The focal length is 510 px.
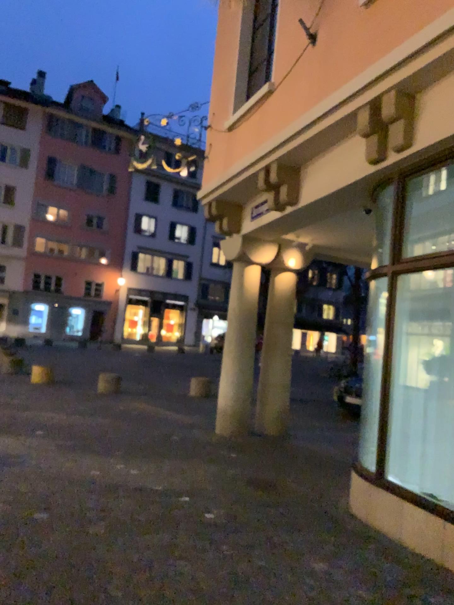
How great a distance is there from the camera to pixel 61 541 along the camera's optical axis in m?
3.16

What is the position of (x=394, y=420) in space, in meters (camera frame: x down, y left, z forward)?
(1.00, -1.35, 4.06)

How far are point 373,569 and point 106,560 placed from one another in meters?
1.63

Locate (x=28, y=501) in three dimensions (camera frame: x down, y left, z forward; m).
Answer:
(1.53, 1.47, 3.78)

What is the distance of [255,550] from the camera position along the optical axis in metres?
3.24

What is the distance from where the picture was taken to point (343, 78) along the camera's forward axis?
14.7 feet

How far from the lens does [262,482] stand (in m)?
4.87

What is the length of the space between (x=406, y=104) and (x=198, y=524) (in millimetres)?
3504

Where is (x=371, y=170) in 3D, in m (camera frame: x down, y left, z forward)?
(-1.08, -1.25, 4.37)

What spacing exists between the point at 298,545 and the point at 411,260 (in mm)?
2262

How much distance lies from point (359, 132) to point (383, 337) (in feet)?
5.79

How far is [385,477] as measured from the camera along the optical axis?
4102mm

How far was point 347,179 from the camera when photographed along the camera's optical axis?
477cm

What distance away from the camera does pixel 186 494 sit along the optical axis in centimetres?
427

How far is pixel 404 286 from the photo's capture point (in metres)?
4.04

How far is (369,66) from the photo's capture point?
400 cm
